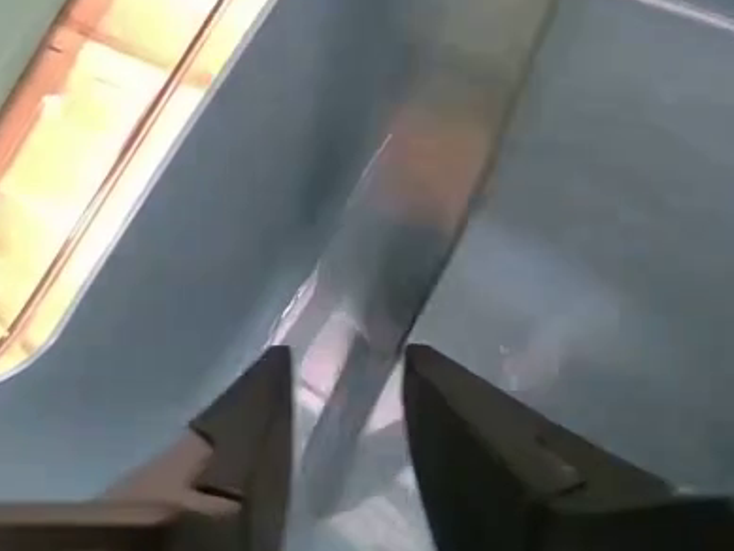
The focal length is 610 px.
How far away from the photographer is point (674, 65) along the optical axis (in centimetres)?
19.0

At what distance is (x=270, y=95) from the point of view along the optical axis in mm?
172

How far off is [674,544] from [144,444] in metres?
0.19

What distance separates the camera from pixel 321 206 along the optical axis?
211mm

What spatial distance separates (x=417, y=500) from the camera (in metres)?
0.19

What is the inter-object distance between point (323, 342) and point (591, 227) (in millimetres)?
93

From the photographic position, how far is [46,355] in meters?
0.16

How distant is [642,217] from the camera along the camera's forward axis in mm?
186

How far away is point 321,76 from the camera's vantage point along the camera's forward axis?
0.18 metres

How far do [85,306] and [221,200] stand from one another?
0.05 metres

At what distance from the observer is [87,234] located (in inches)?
10.40

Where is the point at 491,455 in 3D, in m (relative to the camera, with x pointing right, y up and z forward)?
(0.014, -0.020, 0.071)

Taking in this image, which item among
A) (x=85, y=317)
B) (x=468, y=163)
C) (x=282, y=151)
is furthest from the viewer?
(x=468, y=163)

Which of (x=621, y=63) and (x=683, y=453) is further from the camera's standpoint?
(x=621, y=63)

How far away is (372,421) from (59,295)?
0.16m

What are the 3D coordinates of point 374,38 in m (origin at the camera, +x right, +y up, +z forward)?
(0.002, 0.074, 0.189)

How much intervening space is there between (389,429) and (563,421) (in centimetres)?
5.2

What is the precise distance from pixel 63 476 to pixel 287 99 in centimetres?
13.0

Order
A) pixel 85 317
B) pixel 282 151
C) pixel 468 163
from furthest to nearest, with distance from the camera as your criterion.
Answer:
pixel 468 163 → pixel 282 151 → pixel 85 317

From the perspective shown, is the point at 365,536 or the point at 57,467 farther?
the point at 365,536

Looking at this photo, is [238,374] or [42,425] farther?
[238,374]

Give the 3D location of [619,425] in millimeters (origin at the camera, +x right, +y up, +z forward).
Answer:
(69, -42, 179)

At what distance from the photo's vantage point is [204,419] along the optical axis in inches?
2.94
